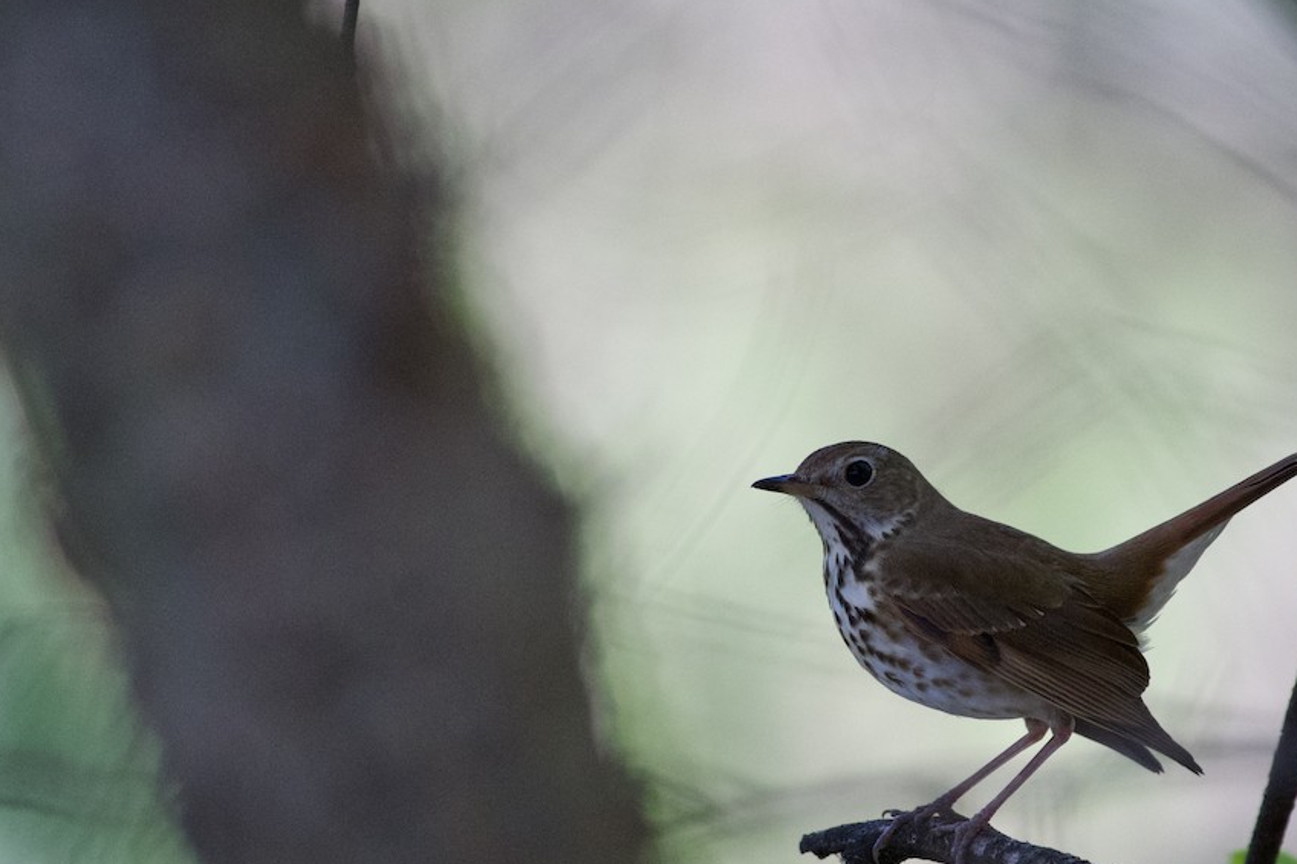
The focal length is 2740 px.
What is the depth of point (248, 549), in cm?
43.7
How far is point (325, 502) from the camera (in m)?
0.440
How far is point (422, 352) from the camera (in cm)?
44.8
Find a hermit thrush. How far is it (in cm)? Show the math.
Position in the image: (1001, 607)
Edges: (753, 487), (1138, 652)
Apparent span = sqrt((1138 - 753)^2 + (652 - 487)^2) = 419 px
Physical span ≈ 12.3 cm
Depth = focal length * physical span / apparent span = 2740 * 12.3 / 419 = 80.4 cm
